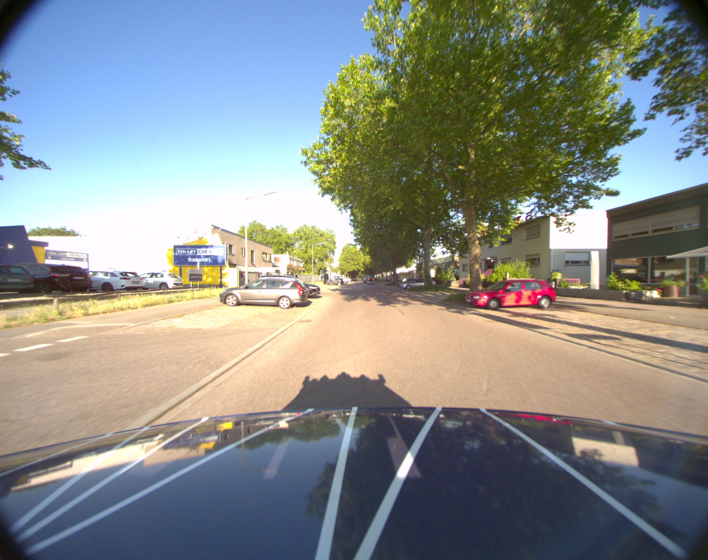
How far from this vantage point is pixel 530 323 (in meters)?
8.87

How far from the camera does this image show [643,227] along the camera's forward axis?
1719 centimetres

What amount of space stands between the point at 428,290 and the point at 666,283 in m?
15.0

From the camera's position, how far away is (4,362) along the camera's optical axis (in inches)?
188

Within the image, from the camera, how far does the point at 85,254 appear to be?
2754 cm

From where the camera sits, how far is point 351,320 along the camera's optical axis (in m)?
9.75

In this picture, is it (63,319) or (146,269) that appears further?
(146,269)

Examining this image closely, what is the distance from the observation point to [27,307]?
9870mm

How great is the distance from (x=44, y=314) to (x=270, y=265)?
43.7m

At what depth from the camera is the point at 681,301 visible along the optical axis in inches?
470

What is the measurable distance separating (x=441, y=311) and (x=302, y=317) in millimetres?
6563

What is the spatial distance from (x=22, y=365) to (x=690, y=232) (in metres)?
28.3

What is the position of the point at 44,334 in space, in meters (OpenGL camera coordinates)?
(-8.45, -1.40, -6.76)

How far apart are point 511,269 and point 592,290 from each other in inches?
442

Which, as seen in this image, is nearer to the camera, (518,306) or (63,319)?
(63,319)

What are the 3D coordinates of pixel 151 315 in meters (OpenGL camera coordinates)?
(-8.12, -1.29, -9.89)

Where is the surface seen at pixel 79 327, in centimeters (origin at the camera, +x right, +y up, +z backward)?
(-850, -137, -768)

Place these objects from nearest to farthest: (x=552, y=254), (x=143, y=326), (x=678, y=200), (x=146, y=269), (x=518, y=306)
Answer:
(x=143, y=326) → (x=518, y=306) → (x=678, y=200) → (x=552, y=254) → (x=146, y=269)

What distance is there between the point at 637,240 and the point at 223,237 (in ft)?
134

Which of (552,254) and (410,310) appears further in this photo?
(552,254)

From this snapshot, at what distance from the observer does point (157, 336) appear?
709 centimetres

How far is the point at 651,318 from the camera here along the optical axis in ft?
29.2

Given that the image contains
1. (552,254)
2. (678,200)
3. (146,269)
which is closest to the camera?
(678,200)
